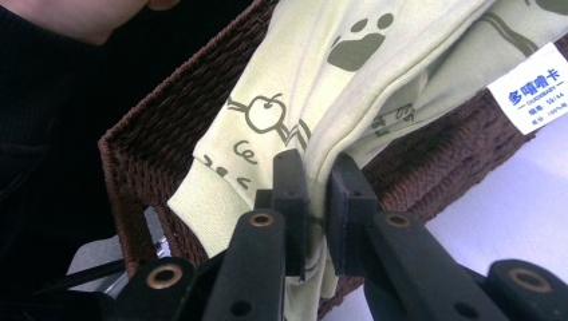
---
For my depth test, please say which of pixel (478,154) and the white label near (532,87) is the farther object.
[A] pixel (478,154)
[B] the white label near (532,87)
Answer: A
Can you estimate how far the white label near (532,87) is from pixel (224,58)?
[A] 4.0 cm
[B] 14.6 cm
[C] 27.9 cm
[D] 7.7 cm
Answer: C
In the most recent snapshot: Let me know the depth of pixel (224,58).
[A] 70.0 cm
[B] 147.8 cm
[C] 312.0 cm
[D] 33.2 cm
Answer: D
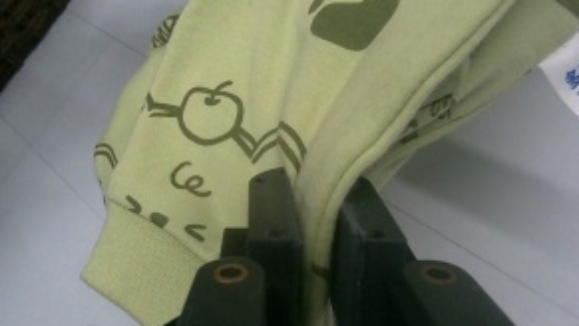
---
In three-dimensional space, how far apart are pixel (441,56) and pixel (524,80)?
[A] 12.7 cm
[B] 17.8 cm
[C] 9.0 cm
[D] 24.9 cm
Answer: A
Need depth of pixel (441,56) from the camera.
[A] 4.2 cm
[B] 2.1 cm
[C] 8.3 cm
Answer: C
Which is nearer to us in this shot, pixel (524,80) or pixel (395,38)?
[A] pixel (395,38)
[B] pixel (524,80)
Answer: A
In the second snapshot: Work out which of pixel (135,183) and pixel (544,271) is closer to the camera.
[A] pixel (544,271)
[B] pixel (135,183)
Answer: B
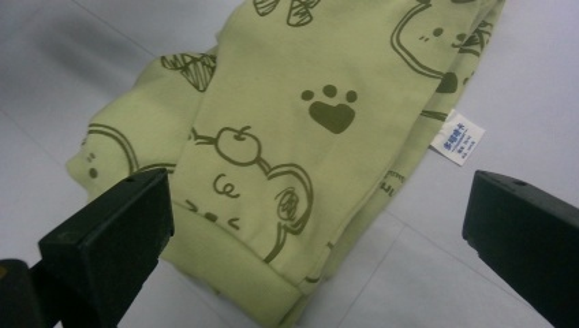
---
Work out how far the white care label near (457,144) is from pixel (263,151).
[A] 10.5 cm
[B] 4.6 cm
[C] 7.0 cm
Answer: A
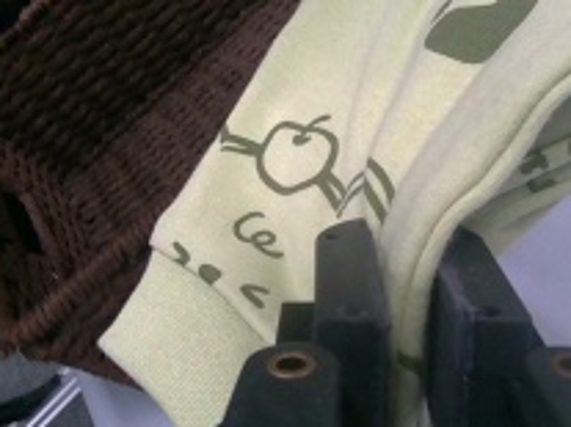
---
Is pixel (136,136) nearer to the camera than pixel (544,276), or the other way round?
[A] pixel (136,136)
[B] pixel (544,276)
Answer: B
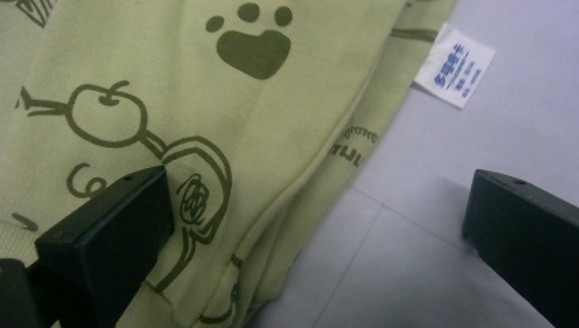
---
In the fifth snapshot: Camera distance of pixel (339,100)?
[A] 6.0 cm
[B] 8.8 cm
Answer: B
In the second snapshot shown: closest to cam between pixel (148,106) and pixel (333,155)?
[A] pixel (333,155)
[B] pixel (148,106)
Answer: A
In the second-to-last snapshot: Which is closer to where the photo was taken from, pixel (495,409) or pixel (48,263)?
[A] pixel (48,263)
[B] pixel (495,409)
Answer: B
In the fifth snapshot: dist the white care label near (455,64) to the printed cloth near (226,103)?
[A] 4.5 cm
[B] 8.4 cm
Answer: B
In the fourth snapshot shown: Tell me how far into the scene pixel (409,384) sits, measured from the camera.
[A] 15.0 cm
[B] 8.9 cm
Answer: B
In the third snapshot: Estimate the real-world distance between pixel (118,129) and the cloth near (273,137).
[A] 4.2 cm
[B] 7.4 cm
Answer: B
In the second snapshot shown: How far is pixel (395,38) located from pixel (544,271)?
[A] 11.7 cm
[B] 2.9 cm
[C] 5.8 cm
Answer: A
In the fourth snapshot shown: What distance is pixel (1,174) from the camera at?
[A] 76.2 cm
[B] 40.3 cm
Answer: B
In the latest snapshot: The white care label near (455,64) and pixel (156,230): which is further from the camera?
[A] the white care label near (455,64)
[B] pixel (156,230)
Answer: A
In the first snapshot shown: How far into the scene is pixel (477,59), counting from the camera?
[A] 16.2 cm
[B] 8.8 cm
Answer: B
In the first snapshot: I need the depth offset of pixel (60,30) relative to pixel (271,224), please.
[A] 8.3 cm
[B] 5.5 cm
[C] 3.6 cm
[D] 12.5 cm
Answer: A
